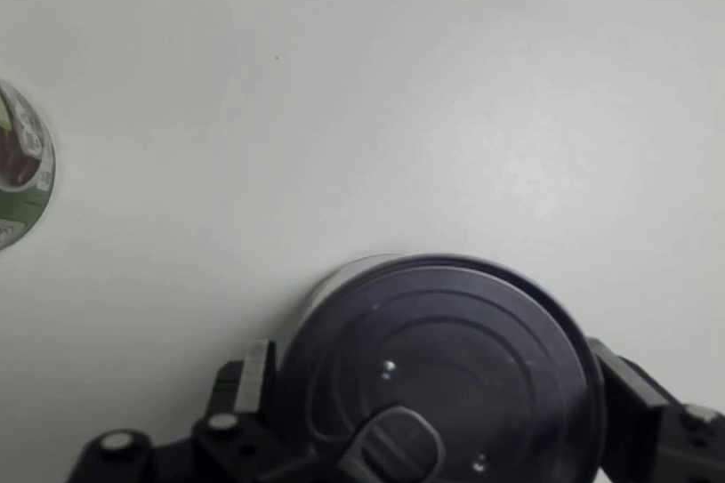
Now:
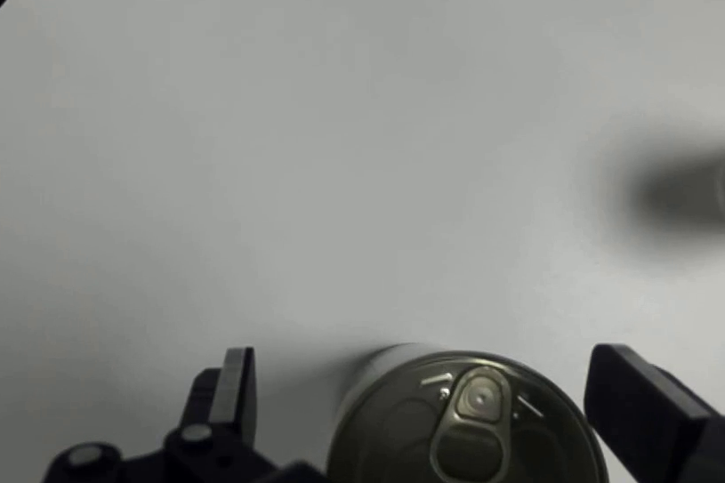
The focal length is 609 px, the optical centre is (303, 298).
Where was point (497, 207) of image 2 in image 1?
out of view
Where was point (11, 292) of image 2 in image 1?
out of view
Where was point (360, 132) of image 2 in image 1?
out of view
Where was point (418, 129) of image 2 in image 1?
out of view
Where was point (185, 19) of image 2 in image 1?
out of view
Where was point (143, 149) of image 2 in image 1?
out of view
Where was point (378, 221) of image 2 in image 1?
out of view
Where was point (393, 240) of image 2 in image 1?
out of view
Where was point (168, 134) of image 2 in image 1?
out of view
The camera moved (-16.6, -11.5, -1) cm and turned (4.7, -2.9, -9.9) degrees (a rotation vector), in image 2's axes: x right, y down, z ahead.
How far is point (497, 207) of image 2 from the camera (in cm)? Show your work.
Match in image 1: out of view, so can't triangulate
Depth ≈ 26.9 cm
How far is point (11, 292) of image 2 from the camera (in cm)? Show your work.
Match in image 1: out of view, so can't triangulate
Depth ≈ 28.4 cm
